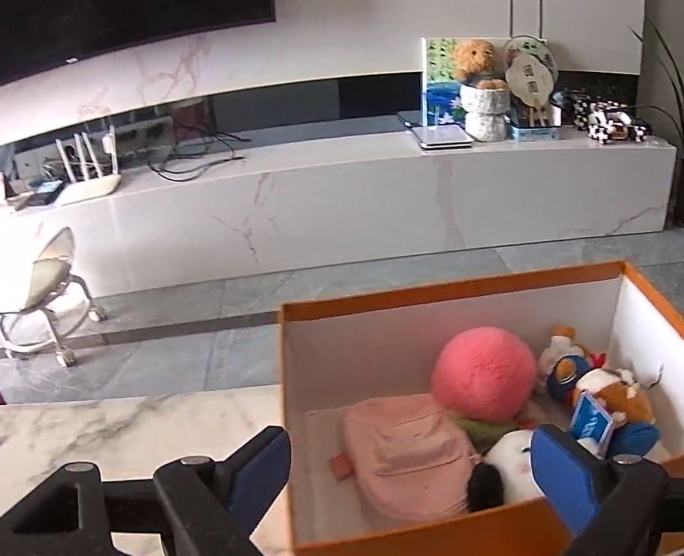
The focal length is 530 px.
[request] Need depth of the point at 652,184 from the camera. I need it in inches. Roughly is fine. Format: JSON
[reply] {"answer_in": 58}
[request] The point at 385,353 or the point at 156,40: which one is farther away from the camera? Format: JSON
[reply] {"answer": "point at 156,40"}
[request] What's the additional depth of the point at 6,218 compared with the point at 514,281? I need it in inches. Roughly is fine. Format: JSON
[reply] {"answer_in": 40}
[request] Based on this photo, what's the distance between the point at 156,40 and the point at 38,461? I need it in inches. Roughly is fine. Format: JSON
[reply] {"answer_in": 49}
